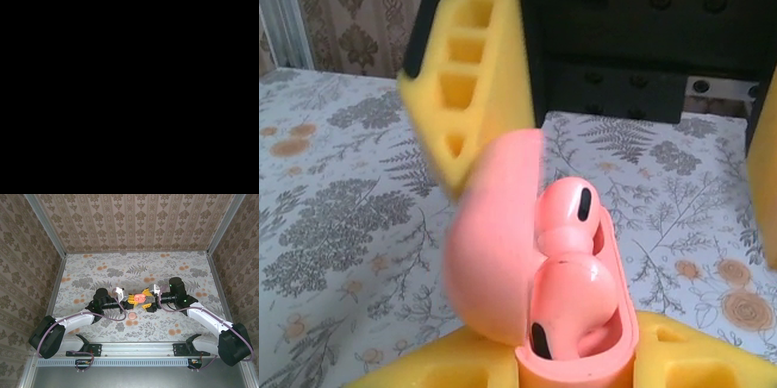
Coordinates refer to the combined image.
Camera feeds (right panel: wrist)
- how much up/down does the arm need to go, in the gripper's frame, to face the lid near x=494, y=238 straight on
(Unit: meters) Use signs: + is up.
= 0.03
